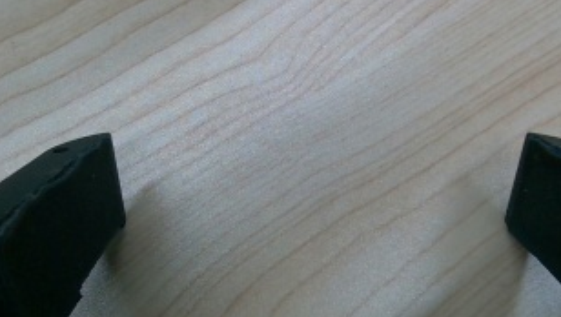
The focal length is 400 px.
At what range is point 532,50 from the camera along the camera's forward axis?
0.394 feet

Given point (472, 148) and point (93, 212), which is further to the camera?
point (472, 148)

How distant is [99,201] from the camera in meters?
0.078

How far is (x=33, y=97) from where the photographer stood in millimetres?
114

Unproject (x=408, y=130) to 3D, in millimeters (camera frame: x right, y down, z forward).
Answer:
(36, -8, 110)

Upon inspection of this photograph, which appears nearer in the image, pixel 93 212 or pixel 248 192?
pixel 93 212

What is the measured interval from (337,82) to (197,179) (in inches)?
1.92

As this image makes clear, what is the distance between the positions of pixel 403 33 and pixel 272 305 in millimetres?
89

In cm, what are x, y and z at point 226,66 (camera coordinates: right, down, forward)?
(-1.6, -2.7, 11.8)

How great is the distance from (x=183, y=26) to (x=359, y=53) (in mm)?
55

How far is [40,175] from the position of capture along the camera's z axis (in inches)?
2.61

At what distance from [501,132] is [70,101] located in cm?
12.3

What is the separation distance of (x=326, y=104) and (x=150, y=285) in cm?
6.6

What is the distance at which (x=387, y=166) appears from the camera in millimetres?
106

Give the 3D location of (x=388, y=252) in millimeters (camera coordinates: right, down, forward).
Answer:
(27, 23, 98)

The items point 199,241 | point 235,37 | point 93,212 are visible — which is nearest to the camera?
point 93,212

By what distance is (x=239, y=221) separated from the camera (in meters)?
0.101

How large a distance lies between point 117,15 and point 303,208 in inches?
3.33

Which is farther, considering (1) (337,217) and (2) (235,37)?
(2) (235,37)

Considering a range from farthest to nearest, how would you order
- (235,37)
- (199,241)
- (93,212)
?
(235,37) > (199,241) > (93,212)

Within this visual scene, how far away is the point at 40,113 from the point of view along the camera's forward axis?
0.112 metres

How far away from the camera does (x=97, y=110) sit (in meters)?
0.113

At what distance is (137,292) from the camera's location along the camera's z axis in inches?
3.75
